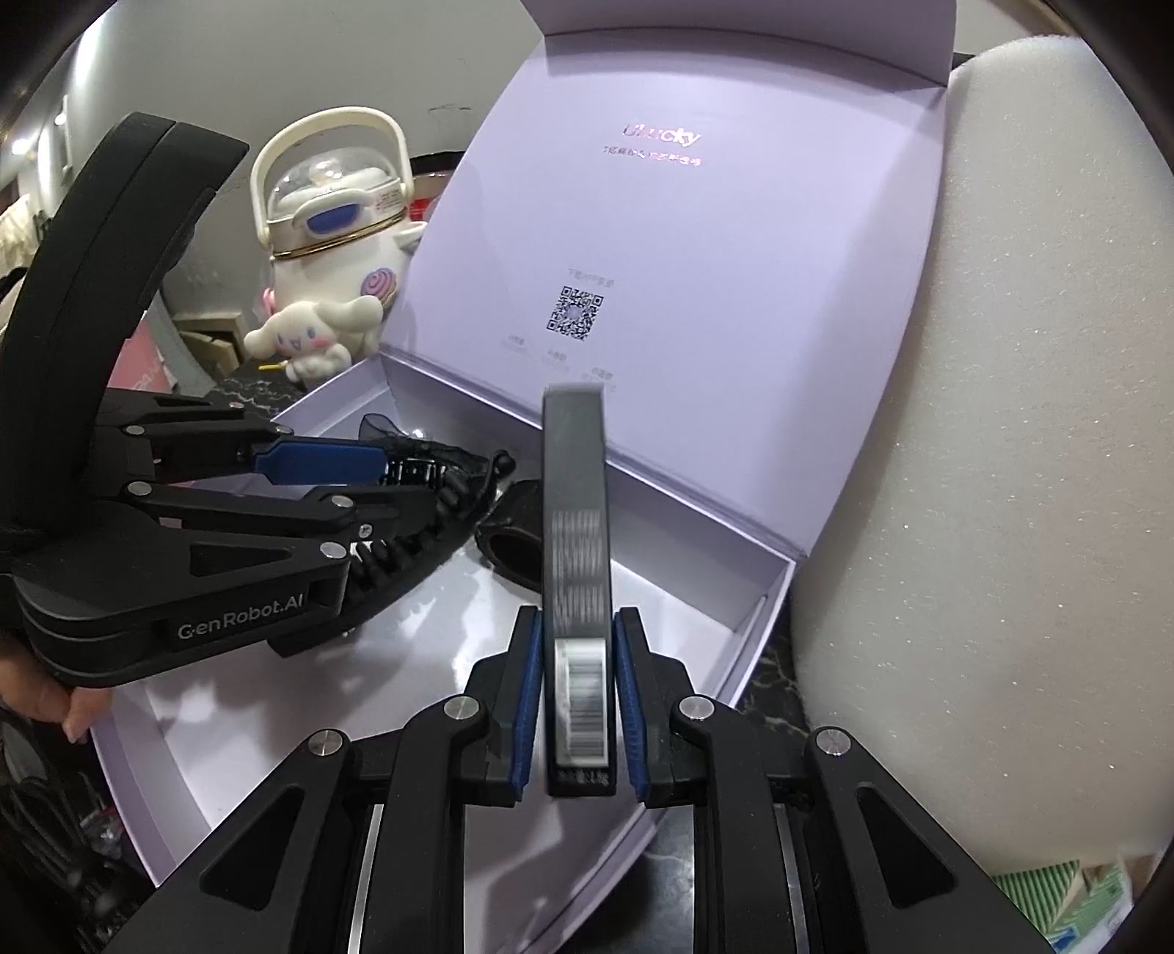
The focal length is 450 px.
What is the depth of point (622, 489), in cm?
16.3
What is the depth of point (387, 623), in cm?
17.4
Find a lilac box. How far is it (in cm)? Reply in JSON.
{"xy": [711, 200], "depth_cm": 13.3}
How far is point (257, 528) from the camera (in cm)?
9.1
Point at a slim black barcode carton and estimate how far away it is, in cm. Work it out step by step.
Position in the image: (577, 551)
Edge pixels: (543, 592), (610, 590)
Apparent span = sqrt((610 - 543)^2 + (592 - 590)^2) = 67 px
True span ≈ 1.7 cm
Depth = focal length * true span / apparent span = 450 * 1.7 / 67 = 11.4 cm
